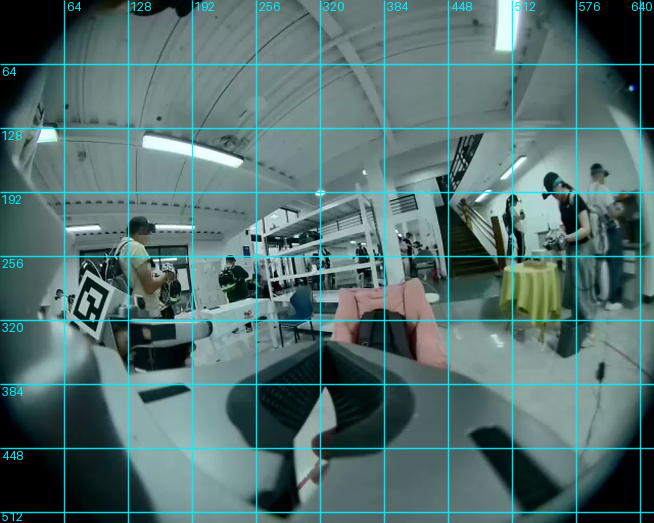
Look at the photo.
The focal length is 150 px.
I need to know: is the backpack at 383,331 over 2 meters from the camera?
no
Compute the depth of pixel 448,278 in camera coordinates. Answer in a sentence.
Pixel 448,278 has a depth from the camera of 3.14 meters.
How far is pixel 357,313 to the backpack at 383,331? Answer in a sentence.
The distance from pixel 357,313 to the backpack at 383,331 is 0.33 meters.
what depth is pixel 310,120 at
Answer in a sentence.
In camera coordinates, pixel 310,120 has a depth of 1.51 meters.
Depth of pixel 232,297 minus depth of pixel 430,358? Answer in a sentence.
The depth of pixel 232,297 exceeds that of pixel 430,358 by 2.12 meters.
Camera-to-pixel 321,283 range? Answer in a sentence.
The camera is separated from pixel 321,283 by 4.88 meters.
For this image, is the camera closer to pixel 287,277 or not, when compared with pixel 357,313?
no
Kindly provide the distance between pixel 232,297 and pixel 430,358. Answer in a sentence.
Pixel 232,297 and pixel 430,358 are 3.16 meters apart.
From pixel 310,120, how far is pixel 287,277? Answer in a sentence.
A straight line from pixel 310,120 to pixel 287,277 would be 2.33 meters long.
